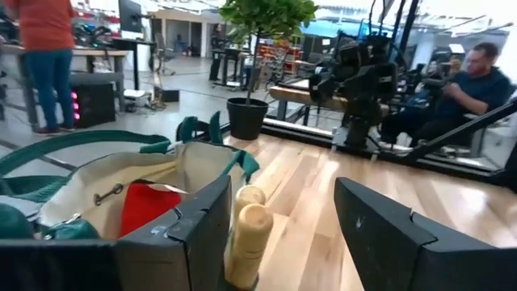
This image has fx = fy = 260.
* **the handle at (x=35, y=150) distance along gripper axis:** 8.5 centimeters
* **the bag at (x=186, y=168) horizontal offset from tool tip:** left 9.1 centimeters
* **lateral correction for the handle at (x=35, y=150):** left
* **remaining stroke from the fingertips to the bag at (x=186, y=168):** 16.3 centimeters
